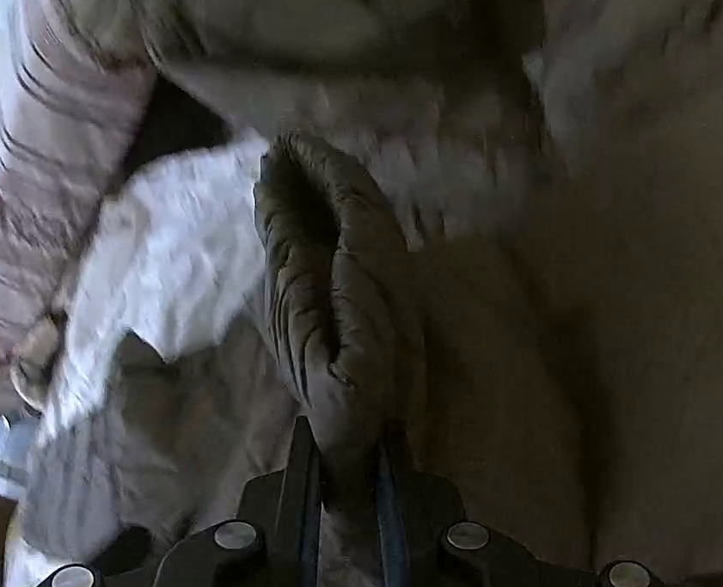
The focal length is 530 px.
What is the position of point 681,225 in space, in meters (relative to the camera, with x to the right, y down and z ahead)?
(0.125, -0.026, 0.178)

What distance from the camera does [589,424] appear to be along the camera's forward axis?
17.3 cm

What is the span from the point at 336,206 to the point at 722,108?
18.0 cm

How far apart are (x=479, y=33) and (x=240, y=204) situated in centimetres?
29.1

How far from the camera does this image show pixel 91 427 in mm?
460

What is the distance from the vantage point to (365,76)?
298 millimetres

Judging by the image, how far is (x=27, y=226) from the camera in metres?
0.574

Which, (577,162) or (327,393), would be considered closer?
(327,393)

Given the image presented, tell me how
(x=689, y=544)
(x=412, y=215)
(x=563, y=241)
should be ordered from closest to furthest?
(x=689, y=544), (x=563, y=241), (x=412, y=215)

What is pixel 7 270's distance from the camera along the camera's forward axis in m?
0.608

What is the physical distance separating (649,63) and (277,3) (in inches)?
7.83

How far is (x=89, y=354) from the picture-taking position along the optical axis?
60.2 centimetres

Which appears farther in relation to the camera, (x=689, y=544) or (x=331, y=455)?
(x=689, y=544)

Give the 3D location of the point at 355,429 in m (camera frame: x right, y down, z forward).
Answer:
(-0.001, 0.028, 0.105)

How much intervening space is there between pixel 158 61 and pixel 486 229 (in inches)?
8.41

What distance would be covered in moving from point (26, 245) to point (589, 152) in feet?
2.157

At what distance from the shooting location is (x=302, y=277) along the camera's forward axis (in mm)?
120

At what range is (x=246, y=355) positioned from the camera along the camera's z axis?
34.0cm

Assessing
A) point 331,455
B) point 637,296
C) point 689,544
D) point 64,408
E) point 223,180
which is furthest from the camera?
point 64,408

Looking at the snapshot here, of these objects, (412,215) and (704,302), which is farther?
(412,215)

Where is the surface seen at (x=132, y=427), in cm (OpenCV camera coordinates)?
(-15.1, 8.9, 31.9)

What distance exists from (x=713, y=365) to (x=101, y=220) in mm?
660

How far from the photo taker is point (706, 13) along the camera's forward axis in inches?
7.92
